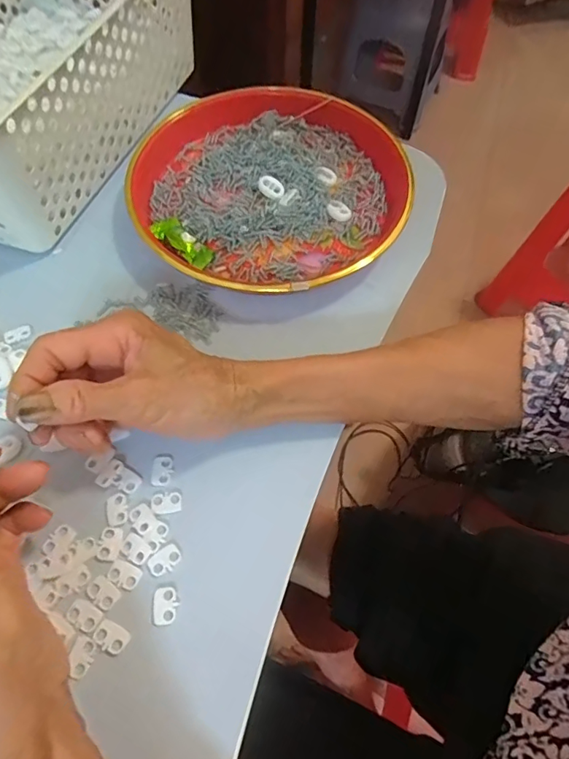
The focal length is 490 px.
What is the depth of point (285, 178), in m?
0.359
